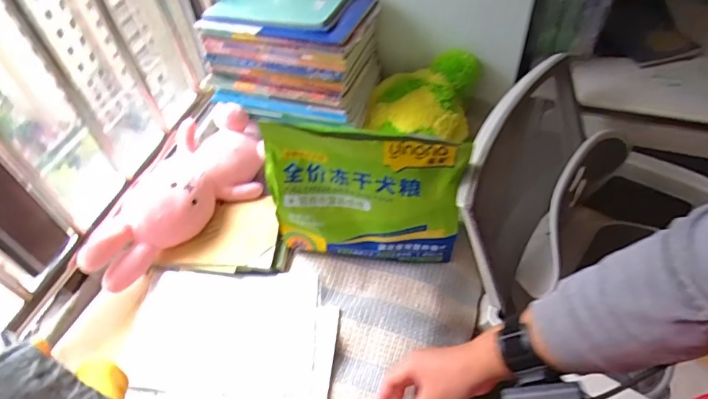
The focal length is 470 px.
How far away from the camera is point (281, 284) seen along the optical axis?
820mm

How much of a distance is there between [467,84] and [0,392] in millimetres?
870

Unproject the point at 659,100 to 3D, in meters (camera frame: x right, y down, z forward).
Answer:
(0.637, -0.206, 0.977)

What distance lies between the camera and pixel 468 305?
0.830m

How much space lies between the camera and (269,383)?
691 mm

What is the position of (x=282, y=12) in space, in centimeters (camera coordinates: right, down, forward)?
(-15.3, -40.0, 100.5)

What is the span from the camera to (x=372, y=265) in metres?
0.835

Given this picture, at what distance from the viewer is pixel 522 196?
3.793ft

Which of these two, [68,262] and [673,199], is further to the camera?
[673,199]

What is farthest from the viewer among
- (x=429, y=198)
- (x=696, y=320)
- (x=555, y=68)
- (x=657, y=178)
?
(x=657, y=178)

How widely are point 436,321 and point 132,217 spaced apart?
536 mm

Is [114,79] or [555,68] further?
[555,68]

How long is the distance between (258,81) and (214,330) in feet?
1.601

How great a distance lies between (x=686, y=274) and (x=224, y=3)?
3.143 ft

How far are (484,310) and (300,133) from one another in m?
0.454

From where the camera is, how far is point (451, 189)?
2.286 feet

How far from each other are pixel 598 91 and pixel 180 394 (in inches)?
37.75

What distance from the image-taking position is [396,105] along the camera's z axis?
0.934 m

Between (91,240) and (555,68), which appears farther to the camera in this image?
(555,68)

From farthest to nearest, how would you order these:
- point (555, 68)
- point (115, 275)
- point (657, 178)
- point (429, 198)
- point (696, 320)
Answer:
point (657, 178)
point (555, 68)
point (115, 275)
point (429, 198)
point (696, 320)

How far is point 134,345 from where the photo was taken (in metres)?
0.741

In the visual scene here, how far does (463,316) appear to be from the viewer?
0.807 m

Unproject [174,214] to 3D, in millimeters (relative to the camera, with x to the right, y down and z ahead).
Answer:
(-314, 27, 819)
